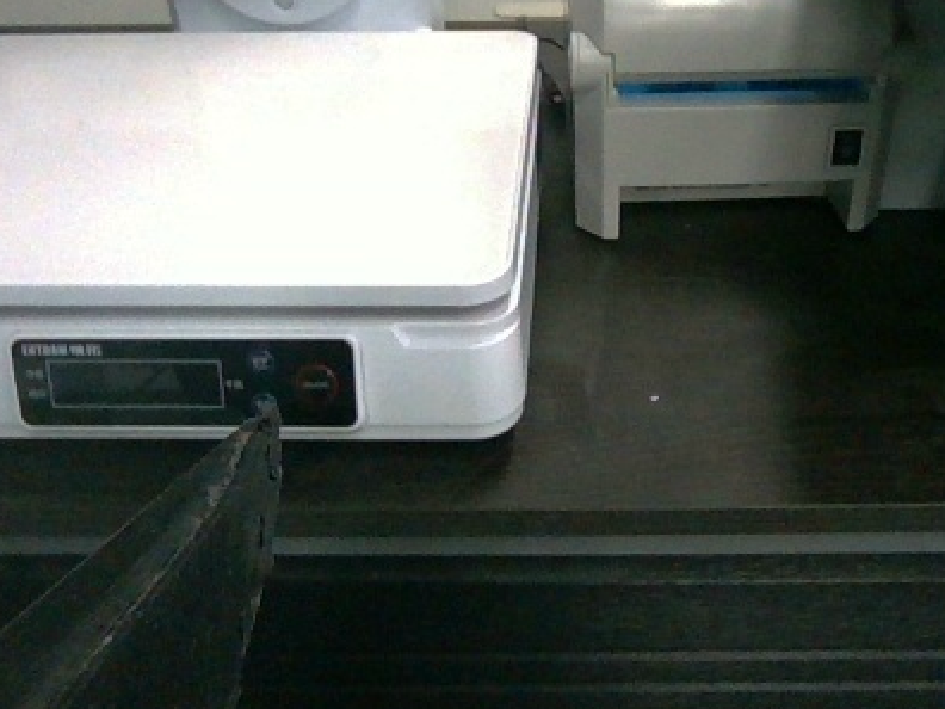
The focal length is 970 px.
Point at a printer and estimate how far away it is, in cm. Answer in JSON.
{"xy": [736, 53], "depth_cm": 49.7}
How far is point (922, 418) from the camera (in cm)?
42.5
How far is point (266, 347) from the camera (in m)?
0.360
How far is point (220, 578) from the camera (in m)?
0.086
